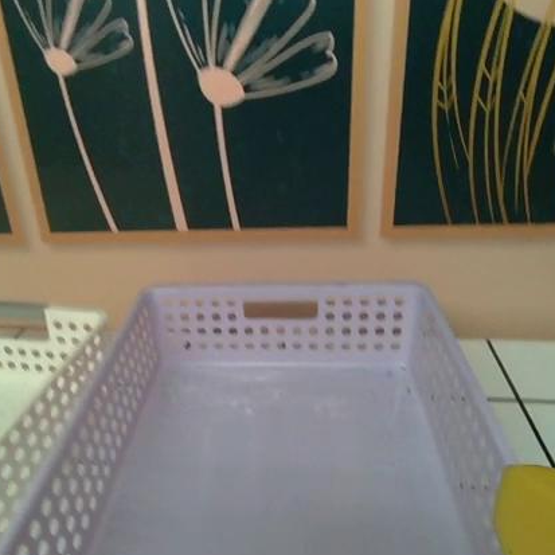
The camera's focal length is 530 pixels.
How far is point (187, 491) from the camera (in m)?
0.372
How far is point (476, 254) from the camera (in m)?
0.506
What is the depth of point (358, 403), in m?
0.444
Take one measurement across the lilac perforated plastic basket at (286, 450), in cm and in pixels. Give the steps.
Real span ≈ 25.0 cm
Opposite edges: (53, 450), (509, 450)
Apparent span = 509 - 53 = 456 px
